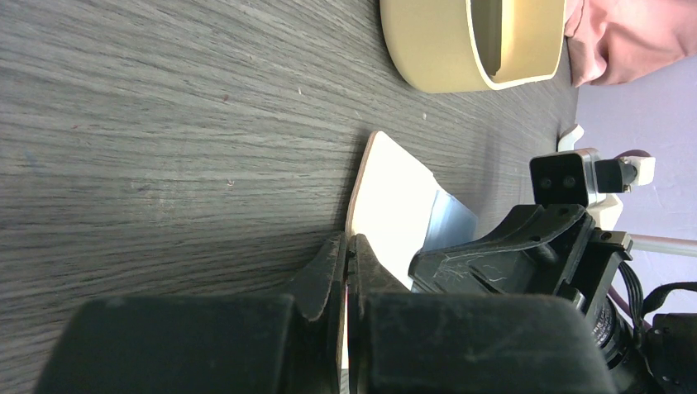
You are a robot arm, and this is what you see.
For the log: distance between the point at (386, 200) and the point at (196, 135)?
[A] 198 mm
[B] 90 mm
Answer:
B
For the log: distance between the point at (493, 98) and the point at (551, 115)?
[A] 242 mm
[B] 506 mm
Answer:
A
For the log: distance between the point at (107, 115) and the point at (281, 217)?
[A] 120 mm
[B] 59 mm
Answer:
B
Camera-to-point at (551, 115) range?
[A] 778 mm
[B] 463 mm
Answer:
B
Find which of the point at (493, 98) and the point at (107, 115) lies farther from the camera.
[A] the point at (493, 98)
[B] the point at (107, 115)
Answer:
A
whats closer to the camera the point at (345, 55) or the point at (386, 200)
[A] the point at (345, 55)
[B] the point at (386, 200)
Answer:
A
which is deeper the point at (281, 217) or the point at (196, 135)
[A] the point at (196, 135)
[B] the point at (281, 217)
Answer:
B
